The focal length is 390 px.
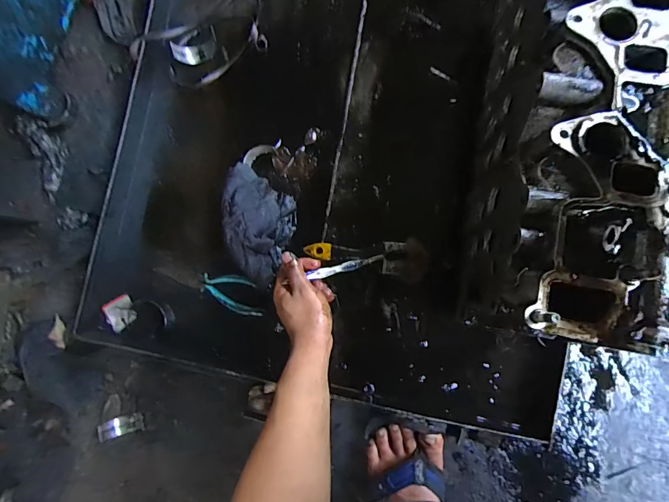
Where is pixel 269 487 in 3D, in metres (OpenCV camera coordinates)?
(-0.058, 0.209, 0.340)

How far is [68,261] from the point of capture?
0.620m

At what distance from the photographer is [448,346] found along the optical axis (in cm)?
56.8

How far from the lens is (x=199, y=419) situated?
1.928 ft

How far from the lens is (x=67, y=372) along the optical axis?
57.9 cm

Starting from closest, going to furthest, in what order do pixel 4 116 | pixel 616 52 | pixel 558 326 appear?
pixel 558 326 → pixel 616 52 → pixel 4 116

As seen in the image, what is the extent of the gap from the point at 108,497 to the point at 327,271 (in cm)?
50.6

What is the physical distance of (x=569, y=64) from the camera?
344 millimetres

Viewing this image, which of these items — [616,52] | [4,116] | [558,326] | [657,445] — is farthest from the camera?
[4,116]

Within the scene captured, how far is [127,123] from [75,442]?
50.8 centimetres

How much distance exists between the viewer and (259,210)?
566mm

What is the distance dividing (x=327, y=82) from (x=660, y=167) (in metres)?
0.442

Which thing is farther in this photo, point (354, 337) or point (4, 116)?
point (4, 116)

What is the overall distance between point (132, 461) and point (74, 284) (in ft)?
0.981

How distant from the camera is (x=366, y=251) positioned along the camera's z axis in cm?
58.3

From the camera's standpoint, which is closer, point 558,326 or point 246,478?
point 558,326

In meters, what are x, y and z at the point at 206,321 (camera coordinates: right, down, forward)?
(-0.199, 0.109, 0.591)

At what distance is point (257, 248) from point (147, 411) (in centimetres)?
33.5

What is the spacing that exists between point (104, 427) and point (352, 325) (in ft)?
1.335

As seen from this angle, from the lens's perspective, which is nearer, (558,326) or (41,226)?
(558,326)

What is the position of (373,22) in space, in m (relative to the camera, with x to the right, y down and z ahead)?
(0.060, -0.354, 0.603)

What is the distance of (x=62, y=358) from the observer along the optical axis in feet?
1.933

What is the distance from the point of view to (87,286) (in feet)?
1.826
